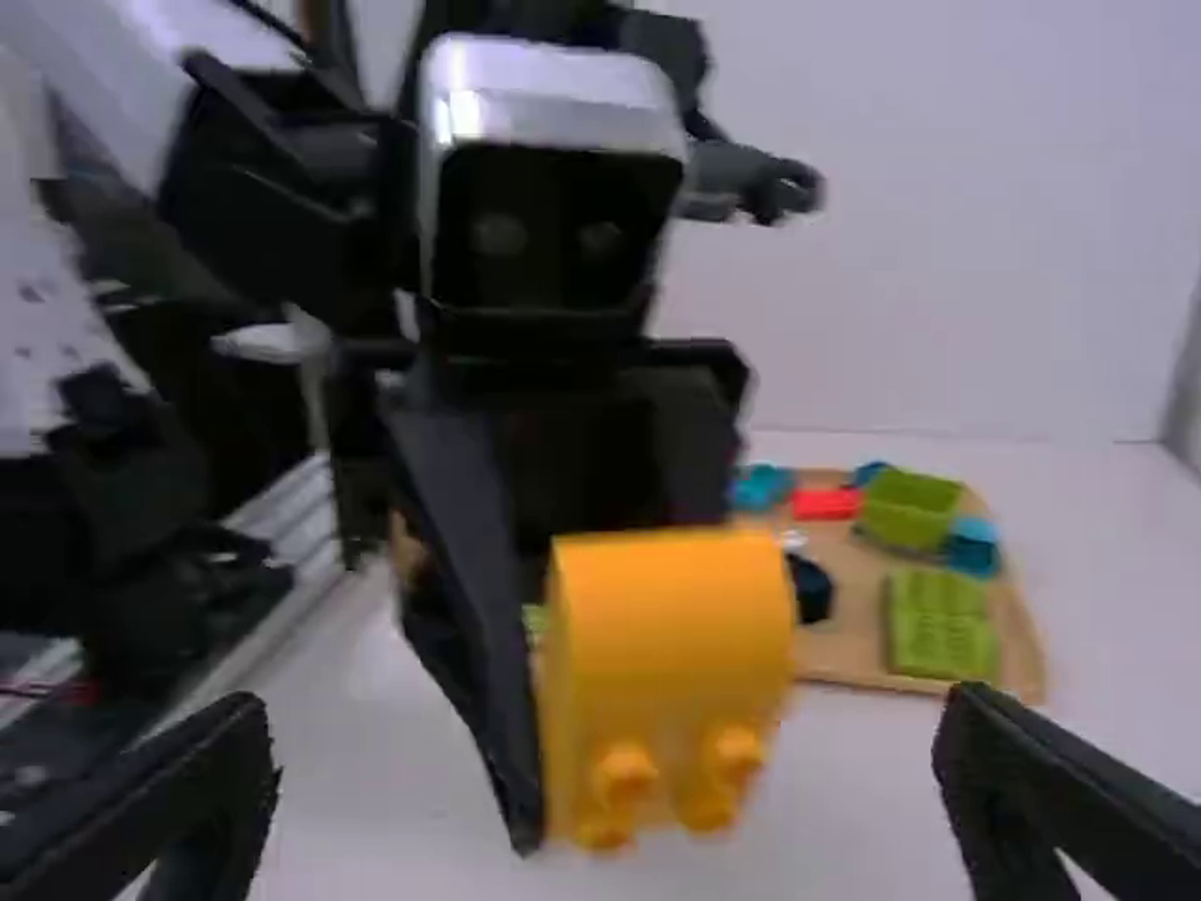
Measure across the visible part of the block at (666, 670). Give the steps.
Actual size ~ 4.2 cm
Opposite edges: (658, 531), (676, 823)
Size in pixels = sqrt((676 - 658)**2 + (823 - 531)**2) = 293 px
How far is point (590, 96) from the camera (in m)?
0.117
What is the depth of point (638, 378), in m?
0.173
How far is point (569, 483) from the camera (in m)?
0.169
